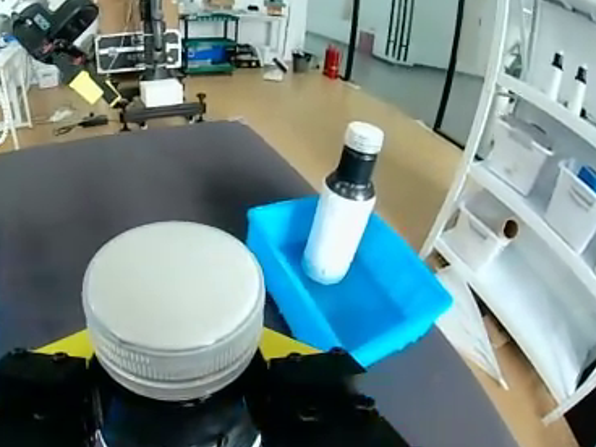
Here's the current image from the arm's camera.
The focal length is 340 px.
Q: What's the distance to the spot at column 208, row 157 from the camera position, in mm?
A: 641
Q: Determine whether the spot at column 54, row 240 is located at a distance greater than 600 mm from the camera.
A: no
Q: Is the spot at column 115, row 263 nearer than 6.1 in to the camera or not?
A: yes
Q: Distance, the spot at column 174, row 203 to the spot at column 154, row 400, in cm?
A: 47.8
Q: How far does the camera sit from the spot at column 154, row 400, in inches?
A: 2.8
